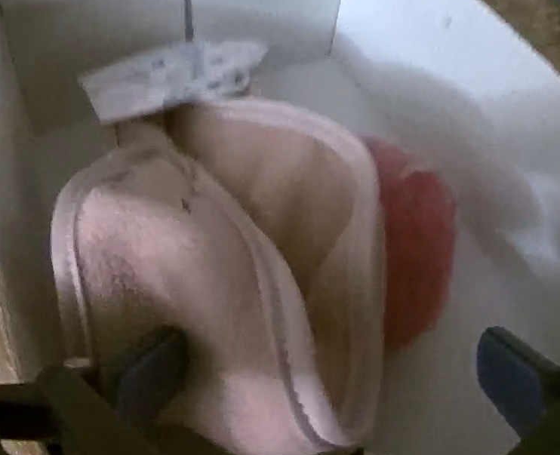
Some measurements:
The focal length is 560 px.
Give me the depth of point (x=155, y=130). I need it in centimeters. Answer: Point (x=155, y=130) sits about 22.0 cm away.
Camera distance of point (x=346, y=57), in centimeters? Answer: It's 32.9 cm away.
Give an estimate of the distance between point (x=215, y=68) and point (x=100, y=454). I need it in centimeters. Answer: My estimate is 20.6 cm.
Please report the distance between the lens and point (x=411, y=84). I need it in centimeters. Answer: Roughly 28.5 cm from the viewpoint.
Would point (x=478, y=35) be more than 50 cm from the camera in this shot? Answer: No
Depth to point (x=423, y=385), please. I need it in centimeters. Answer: 23.0 cm.
